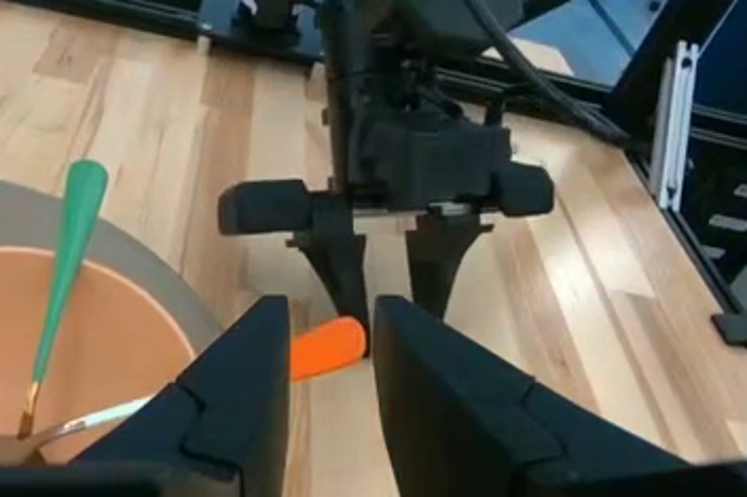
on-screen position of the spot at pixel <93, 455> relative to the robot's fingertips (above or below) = below
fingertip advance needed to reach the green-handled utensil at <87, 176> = 7.2 in
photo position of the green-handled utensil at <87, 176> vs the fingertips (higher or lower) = higher
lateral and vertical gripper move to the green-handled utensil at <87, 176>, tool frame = left 3.5 in; down 1.2 in
